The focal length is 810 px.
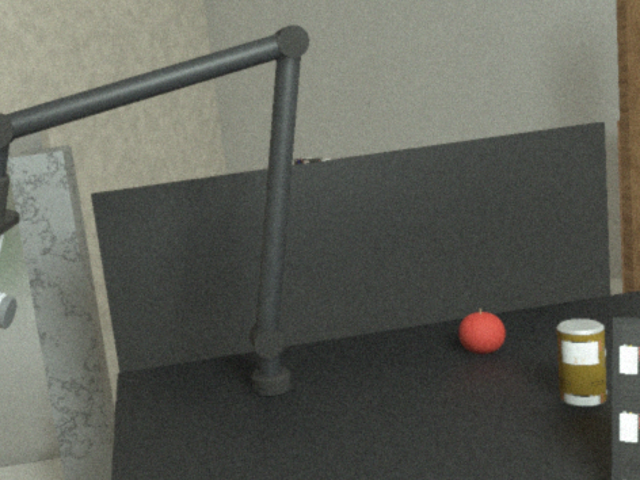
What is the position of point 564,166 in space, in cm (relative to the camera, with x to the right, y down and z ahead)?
(56.8, -17.4, 198.7)

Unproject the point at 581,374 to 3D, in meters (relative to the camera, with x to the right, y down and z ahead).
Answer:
(0.387, 0.203, 1.266)

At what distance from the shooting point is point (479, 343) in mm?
1506

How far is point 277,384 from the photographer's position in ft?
4.64

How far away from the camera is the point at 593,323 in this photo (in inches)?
50.57

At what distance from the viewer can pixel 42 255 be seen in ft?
7.69

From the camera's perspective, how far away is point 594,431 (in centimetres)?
119.9

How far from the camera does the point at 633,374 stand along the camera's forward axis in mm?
1041

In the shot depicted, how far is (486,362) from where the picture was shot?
58.91 inches

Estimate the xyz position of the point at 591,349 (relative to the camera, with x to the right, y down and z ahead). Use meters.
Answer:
(0.399, 0.162, 1.257)

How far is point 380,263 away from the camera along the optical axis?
1927 millimetres

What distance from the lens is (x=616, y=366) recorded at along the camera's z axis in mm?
1051
